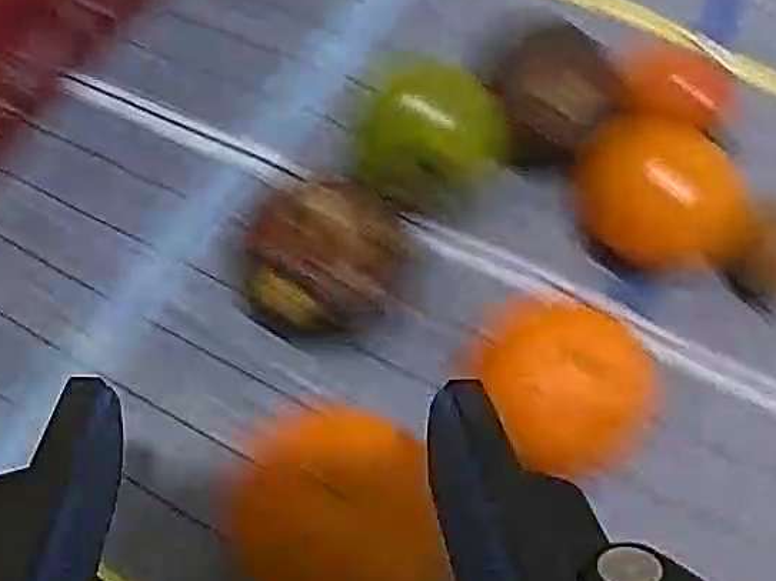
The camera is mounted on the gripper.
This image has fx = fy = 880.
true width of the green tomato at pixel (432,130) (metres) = 0.033
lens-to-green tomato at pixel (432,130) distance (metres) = 0.194
